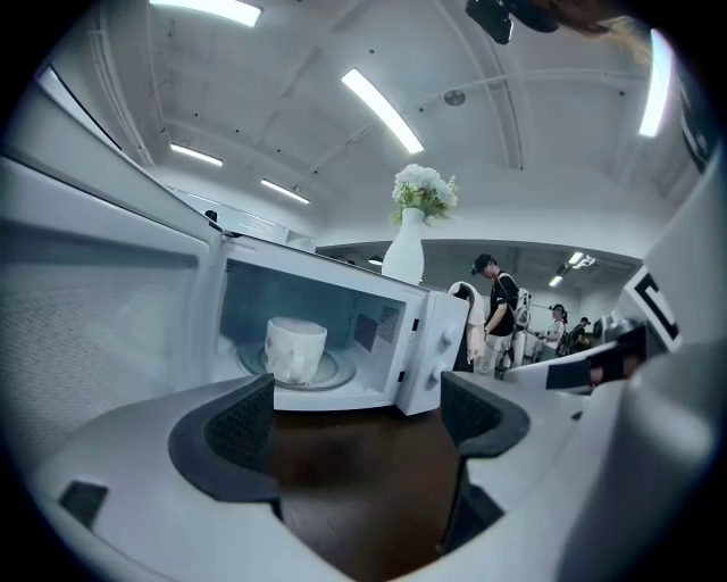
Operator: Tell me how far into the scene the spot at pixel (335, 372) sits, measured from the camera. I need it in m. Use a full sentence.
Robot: Looking through the camera, the spot at pixel (335, 372) is about 0.324 m away.
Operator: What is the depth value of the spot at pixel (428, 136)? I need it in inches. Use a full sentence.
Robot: The distance from the camera to the spot at pixel (428, 136) is 84.5 in.
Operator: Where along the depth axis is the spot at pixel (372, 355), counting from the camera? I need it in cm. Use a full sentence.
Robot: Measured from the camera, the spot at pixel (372, 355) is 35.3 cm away.
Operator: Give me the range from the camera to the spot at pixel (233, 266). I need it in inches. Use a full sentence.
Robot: Along the camera's viewing axis, the spot at pixel (233, 266) is 7.8 in out.
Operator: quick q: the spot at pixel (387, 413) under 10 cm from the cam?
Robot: no
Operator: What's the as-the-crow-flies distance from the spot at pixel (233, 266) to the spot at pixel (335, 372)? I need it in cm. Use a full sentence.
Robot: Between the spot at pixel (233, 266) and the spot at pixel (335, 372), the distance is 26.3 cm.
